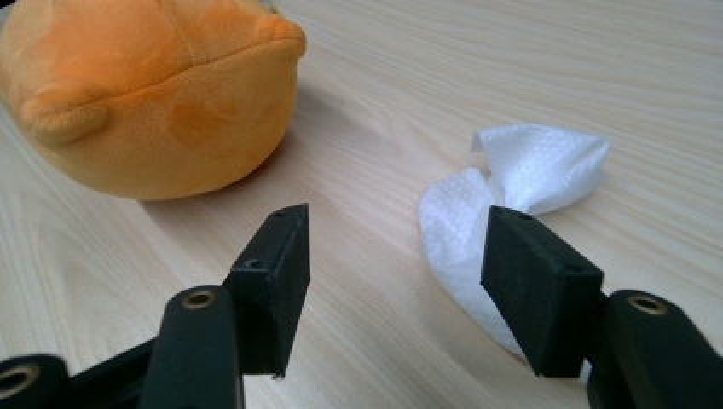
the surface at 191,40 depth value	14.4 cm
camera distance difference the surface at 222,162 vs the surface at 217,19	2.7 cm
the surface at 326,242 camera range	18.2 cm
